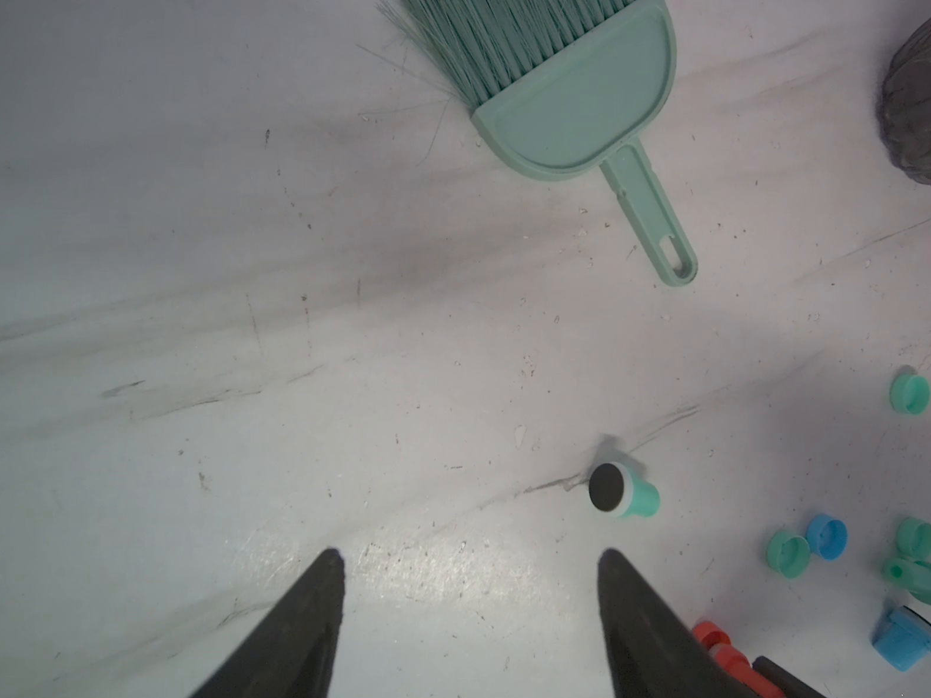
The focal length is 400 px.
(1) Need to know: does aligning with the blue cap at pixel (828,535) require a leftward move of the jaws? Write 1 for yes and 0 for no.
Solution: 0
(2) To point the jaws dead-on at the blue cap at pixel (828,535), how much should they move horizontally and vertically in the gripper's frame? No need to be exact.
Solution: right by 24 centimetres, down by 14 centimetres
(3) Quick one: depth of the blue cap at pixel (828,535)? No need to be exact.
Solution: 27 centimetres
